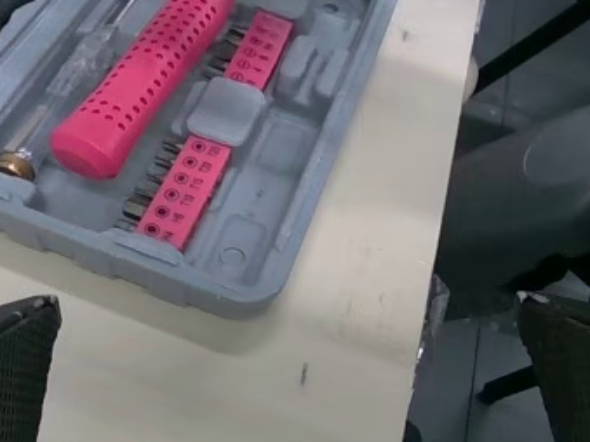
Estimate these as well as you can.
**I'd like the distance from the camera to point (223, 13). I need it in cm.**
27.5 cm.

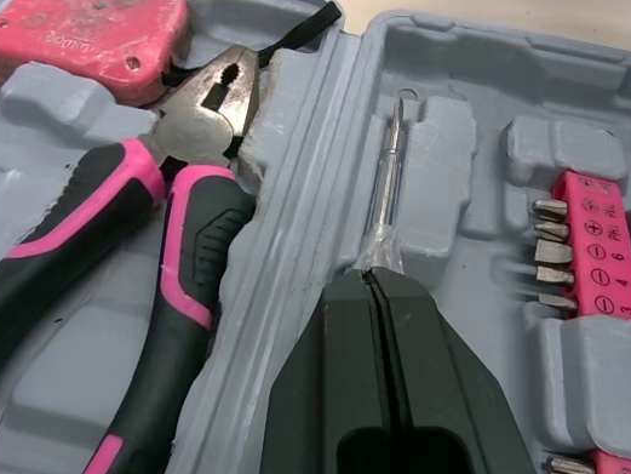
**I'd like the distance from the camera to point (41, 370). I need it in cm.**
10.6 cm.

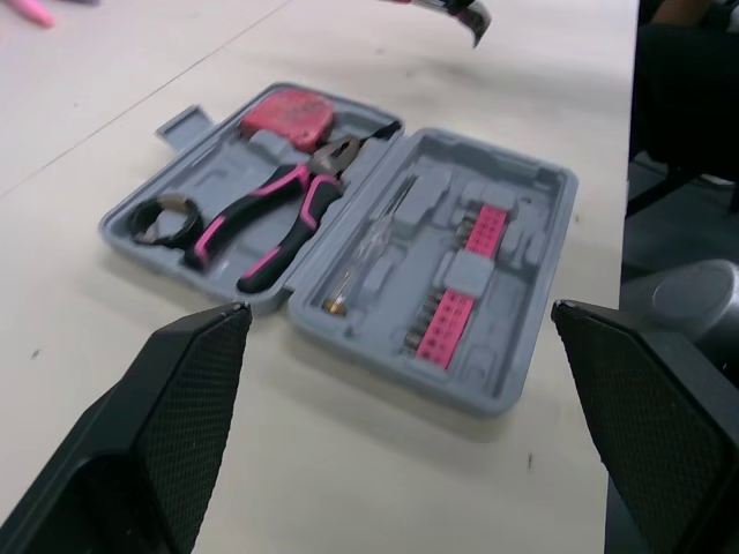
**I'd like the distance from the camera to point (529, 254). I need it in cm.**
26.3 cm.

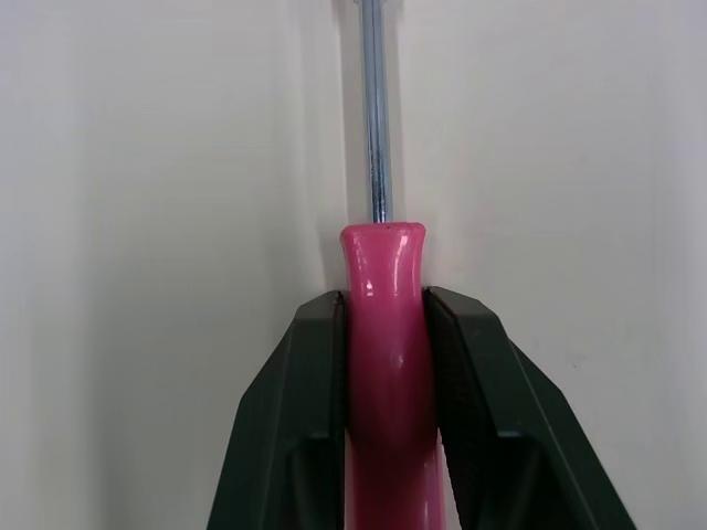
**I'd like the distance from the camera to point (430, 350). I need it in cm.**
8.6 cm.

